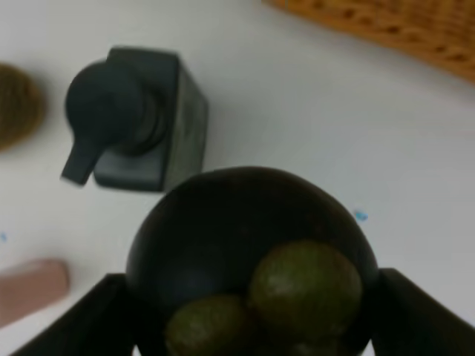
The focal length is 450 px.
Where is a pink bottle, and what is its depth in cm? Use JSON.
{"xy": [35, 285], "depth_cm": 26.7}
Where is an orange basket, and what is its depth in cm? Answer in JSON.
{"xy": [399, 20], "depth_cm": 23.8}
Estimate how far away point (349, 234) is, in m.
0.106
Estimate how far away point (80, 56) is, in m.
0.311
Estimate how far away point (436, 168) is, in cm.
30.5
